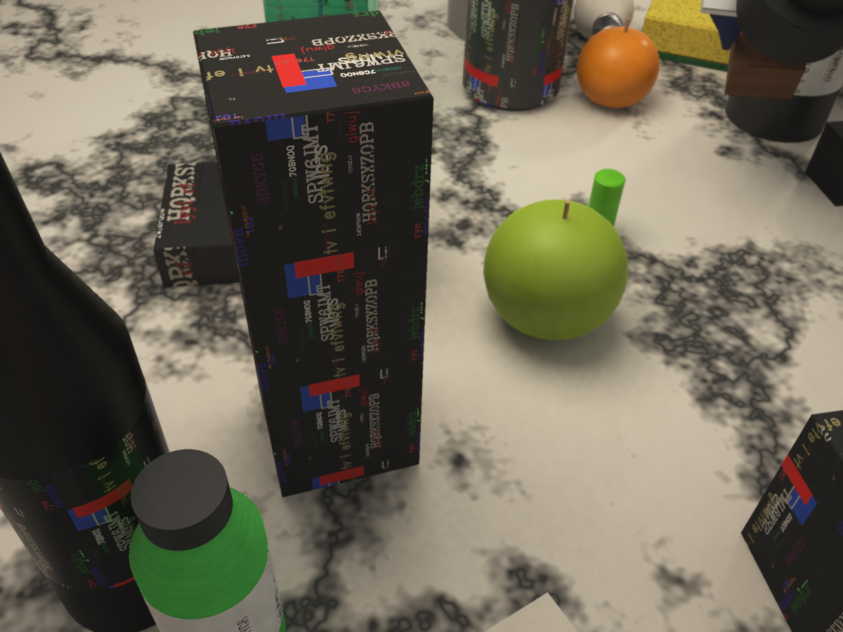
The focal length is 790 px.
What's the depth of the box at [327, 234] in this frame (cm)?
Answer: The camera sees the box at [327, 234] at a depth of 27.6 cm.
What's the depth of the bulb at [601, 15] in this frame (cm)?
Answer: The camera sees the bulb at [601, 15] at a depth of 67.8 cm.
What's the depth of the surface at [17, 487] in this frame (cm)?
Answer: The camera sees the surface at [17, 487] at a depth of 25.2 cm.
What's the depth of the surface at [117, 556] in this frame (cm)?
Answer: The camera sees the surface at [117, 556] at a depth of 29.1 cm.
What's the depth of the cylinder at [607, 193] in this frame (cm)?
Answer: The camera sees the cylinder at [607, 193] at a depth of 49.3 cm.
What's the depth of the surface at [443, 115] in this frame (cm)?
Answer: The camera sees the surface at [443, 115] at a depth of 62.6 cm.
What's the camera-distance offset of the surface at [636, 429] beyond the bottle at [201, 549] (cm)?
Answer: Subtracting the depth of the bottle at [201, 549] from that of the surface at [636, 429] gives 15.6 cm.
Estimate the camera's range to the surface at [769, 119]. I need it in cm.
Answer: Seen from the camera, the surface at [769, 119] lies at a depth of 60.2 cm.
